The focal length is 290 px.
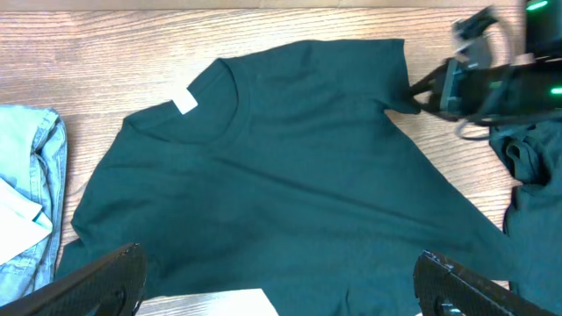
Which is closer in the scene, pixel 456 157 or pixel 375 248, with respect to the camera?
pixel 375 248

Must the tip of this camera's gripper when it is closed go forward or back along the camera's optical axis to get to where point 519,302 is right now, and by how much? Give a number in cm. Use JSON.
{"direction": "back", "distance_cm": 3.5}

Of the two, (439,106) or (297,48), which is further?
(297,48)

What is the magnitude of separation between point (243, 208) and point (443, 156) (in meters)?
0.37

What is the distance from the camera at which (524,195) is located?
20.64 inches

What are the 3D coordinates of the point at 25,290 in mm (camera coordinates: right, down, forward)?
(-298, 152, 328)

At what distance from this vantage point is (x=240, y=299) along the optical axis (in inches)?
16.44

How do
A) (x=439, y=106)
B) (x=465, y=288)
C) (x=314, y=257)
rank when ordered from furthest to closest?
(x=314, y=257)
(x=439, y=106)
(x=465, y=288)

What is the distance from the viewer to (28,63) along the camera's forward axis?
0.41 meters

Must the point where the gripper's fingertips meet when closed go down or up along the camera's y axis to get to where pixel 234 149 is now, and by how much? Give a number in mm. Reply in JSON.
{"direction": "up", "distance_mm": 49}

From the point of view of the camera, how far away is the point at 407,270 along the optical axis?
0.47 metres

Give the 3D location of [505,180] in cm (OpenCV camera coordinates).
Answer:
(42.5, 4.0, 53.9)

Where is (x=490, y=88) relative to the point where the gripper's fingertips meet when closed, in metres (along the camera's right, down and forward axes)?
(0.234, -0.113, 0.221)

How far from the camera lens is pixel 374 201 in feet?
1.57

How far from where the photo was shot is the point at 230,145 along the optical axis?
0.45m

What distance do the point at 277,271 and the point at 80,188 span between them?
0.31 meters

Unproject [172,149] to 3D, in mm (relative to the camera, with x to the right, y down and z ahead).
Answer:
(-165, -14, 427)

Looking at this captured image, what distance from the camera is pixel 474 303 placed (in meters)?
0.07

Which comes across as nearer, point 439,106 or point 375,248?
point 439,106

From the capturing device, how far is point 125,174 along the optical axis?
40.9 centimetres

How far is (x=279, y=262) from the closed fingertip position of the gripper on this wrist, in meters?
0.35

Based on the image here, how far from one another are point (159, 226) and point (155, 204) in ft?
0.10

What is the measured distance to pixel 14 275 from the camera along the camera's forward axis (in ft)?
1.04

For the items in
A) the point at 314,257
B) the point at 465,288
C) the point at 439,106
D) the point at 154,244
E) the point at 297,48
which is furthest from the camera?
the point at 297,48

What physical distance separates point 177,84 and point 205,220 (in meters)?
0.22

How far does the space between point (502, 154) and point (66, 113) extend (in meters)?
0.75
